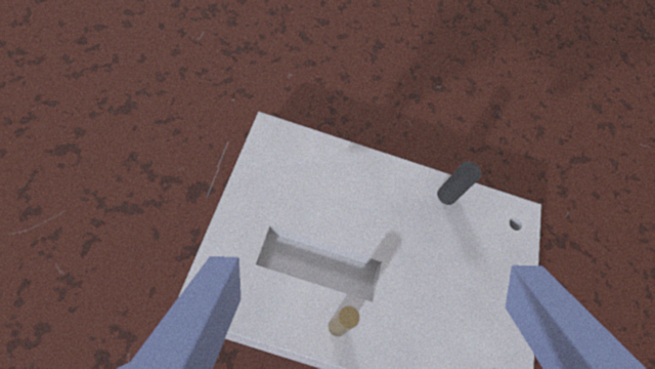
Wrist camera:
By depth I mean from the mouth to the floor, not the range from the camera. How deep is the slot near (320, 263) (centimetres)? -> About 0.8 cm
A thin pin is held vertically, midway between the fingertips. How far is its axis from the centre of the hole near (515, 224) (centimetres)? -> About 9.7 cm
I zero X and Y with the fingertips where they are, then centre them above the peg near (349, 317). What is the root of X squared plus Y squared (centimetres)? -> About 0.3 cm
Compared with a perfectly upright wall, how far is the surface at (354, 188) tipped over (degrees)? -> About 90 deg
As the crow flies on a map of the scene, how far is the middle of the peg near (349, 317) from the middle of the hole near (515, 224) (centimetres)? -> About 9.8 cm
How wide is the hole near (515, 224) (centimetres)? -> About 0.7 cm
